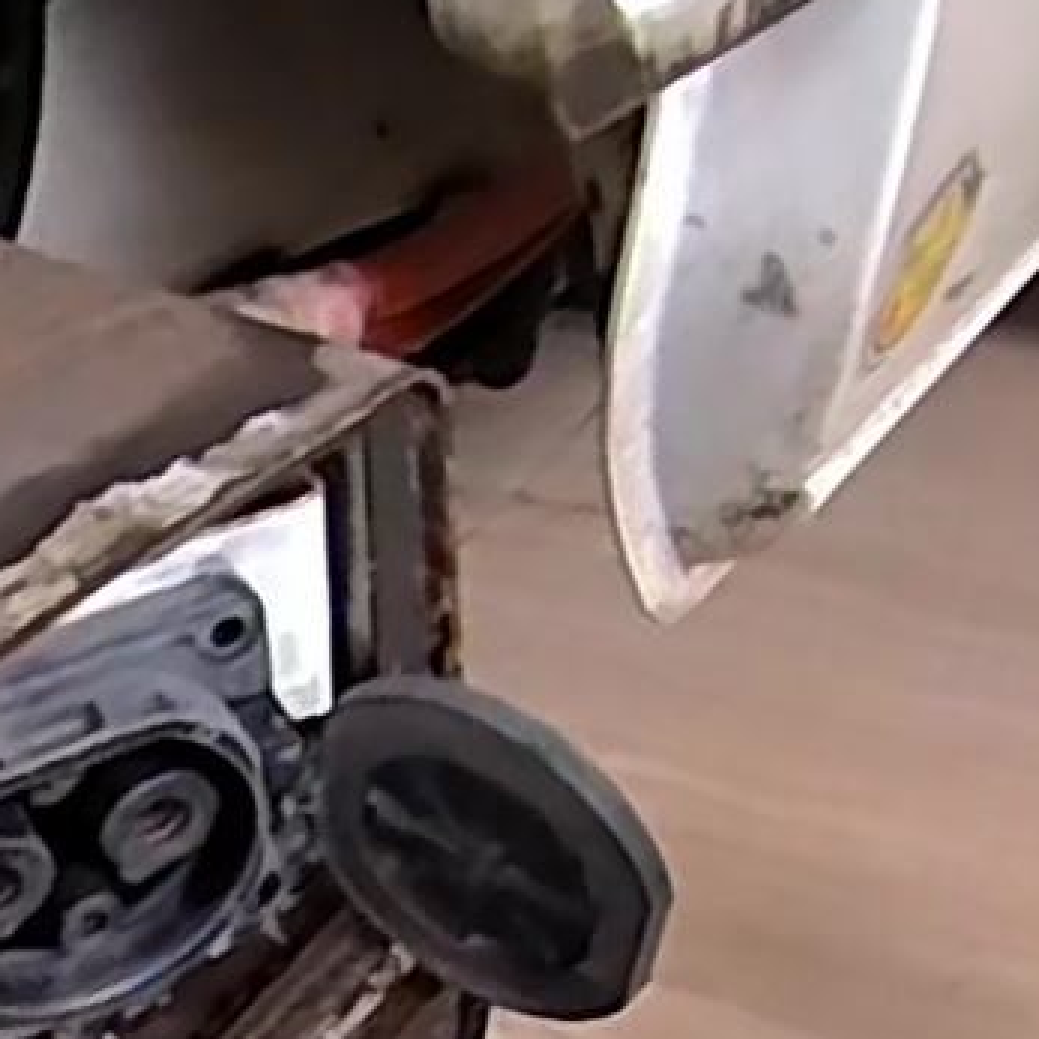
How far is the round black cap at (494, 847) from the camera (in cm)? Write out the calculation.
Endpoints: (329, 716), (650, 978)
Physical span ≈ 8.1 cm
Span in pixels = √((650 − 329)² + (978 − 716)²) = 414 px
Focal length ≈ 2120 px
Distance from the camera = focal length × physical span ÷ span in pixels = 2120 × 8.1 ÷ 414 = 41.5 cm
